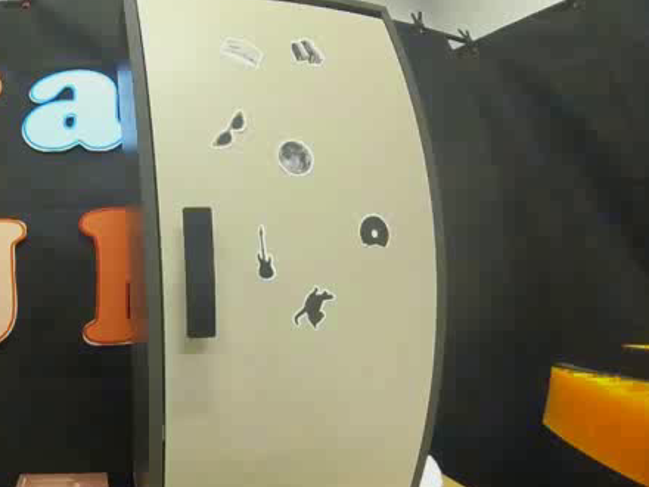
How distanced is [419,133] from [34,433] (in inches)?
38.60

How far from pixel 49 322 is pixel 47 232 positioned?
0.22 metres

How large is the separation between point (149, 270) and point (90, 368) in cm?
56.7

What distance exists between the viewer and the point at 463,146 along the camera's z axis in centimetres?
146.4

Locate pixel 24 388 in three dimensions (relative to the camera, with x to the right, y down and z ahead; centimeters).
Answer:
(-60.7, 35.1, 79.2)

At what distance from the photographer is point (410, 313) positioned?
2.002ft

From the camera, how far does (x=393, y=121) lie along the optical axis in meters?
0.63

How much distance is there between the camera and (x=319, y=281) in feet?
1.83

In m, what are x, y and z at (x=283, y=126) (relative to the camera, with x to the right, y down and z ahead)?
(-0.039, -0.157, 0.561)

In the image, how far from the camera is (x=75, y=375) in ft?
2.80

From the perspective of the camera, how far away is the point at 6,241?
811 millimetres

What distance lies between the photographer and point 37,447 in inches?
30.95

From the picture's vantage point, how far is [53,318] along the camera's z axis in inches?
33.31

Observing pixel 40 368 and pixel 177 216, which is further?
pixel 40 368

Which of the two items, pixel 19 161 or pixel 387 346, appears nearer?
pixel 387 346

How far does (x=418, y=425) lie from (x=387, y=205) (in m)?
0.33

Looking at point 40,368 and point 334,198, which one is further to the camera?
point 40,368

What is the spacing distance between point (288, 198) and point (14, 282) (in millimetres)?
658

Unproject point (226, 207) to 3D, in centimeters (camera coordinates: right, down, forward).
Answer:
(-10.7, -4.5, 51.7)

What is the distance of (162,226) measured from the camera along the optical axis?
0.48 meters

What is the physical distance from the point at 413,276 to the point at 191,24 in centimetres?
44.7
